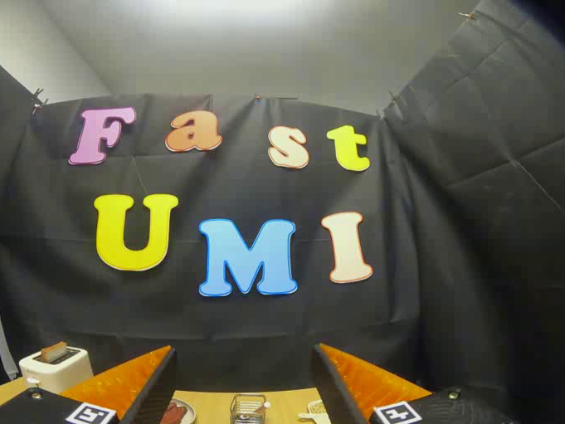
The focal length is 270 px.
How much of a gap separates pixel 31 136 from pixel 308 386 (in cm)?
170.0

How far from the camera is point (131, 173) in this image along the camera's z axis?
0.886 metres

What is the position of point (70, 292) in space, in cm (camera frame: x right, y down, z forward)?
(-71.8, 29.4, 67.7)

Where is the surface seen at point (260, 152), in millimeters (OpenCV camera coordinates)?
(-76, -260, 1004)

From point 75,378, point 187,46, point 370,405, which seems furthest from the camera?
point 187,46

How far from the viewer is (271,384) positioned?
69.4 cm

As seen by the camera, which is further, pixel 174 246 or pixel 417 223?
pixel 417 223

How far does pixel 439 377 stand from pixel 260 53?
2.594 meters

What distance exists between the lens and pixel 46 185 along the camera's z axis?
78.2 centimetres

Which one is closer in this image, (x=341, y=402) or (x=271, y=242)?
(x=341, y=402)

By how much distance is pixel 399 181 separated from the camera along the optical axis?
103.4cm

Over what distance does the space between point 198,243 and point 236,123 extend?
0.579m

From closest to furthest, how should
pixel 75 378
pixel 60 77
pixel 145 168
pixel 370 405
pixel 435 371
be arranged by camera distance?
pixel 370 405
pixel 75 378
pixel 435 371
pixel 145 168
pixel 60 77

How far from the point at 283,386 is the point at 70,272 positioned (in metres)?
0.847

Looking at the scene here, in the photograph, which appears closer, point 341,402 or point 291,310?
point 341,402

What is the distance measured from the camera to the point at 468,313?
605 millimetres

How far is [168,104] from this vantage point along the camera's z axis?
1.052 metres

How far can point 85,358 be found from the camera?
1.523ft

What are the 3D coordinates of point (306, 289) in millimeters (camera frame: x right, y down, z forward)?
(81, 280, 835)

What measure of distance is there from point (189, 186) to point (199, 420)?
0.825 m

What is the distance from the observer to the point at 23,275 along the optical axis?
642 millimetres

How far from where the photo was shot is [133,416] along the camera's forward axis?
0.058 metres

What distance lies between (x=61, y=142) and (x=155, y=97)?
1.600ft
